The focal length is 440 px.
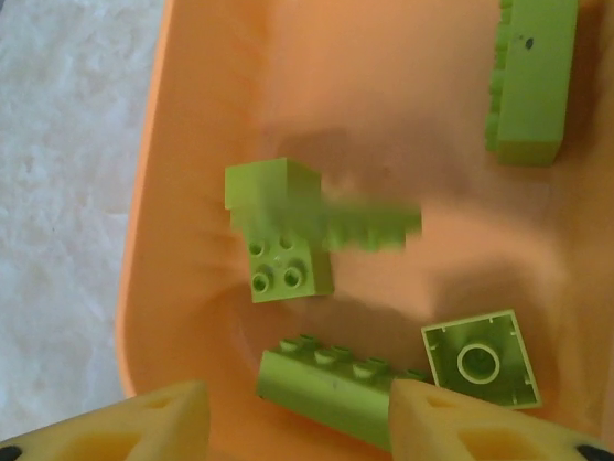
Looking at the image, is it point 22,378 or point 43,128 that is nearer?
point 22,378

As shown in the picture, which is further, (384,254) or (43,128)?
(43,128)

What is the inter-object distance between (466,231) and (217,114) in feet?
0.394

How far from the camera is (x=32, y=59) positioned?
1.062ft

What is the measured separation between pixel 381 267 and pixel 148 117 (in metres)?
0.114

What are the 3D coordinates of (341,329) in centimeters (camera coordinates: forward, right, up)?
(19.2, 1.5, -4.4)

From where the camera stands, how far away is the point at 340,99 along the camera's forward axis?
0.204m

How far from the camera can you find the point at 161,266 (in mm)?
178

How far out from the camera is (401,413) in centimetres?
8.4

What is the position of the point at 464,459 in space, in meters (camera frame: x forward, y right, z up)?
(0.061, 0.022, -0.032)

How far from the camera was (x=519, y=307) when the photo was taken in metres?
0.162

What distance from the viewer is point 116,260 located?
26.1 cm

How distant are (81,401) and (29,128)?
20.2 cm

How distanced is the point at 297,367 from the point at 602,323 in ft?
0.328

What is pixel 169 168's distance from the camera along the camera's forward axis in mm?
177

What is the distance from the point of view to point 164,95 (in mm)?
172

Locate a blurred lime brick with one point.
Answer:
(323, 220)

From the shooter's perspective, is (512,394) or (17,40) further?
(17,40)
